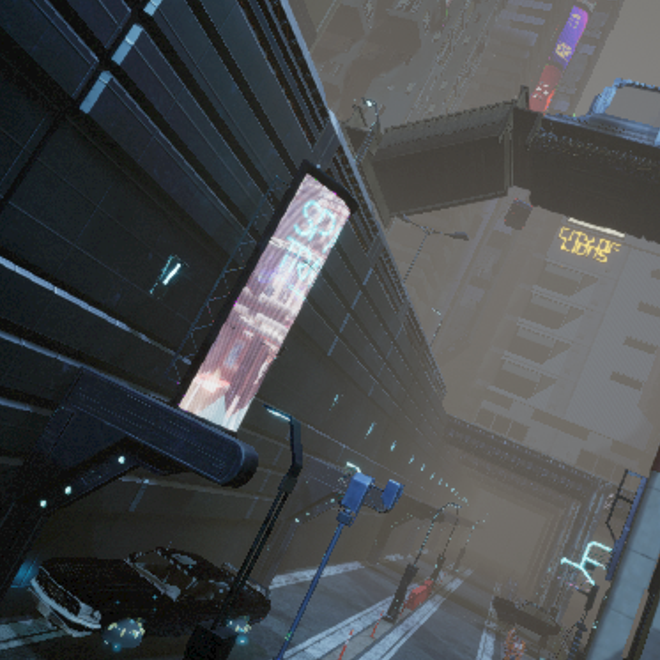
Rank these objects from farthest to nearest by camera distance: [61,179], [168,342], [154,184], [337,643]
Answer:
[337,643], [168,342], [154,184], [61,179]

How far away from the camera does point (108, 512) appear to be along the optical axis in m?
12.8

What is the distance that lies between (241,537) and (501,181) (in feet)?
64.2

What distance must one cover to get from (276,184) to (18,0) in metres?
6.48

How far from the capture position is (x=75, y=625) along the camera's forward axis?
10045 mm

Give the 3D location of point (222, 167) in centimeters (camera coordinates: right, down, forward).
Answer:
(-206, -323, 1200)

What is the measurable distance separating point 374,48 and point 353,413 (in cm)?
4301

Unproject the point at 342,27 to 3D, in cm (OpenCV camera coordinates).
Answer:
(162, -2895, 5671)

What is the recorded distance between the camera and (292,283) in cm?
1642

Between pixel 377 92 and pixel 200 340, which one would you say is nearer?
pixel 200 340

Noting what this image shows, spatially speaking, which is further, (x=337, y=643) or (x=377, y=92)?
(x=377, y=92)

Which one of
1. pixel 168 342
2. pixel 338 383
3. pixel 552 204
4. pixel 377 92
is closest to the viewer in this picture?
pixel 168 342

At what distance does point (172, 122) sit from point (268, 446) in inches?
415

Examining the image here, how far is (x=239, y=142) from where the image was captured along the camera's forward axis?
1219 centimetres

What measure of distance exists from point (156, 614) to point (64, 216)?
7277 millimetres

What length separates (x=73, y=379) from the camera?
34.7 ft

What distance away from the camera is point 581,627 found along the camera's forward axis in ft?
64.1

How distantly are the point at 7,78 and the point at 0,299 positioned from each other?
9.79 ft

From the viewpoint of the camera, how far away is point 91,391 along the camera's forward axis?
1045 cm

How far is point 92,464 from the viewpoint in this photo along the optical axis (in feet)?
33.2

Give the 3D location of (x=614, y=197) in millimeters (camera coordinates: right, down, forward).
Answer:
(12256, -5699, 23153)

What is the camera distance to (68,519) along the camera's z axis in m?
12.0

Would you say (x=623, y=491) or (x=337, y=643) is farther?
(x=623, y=491)
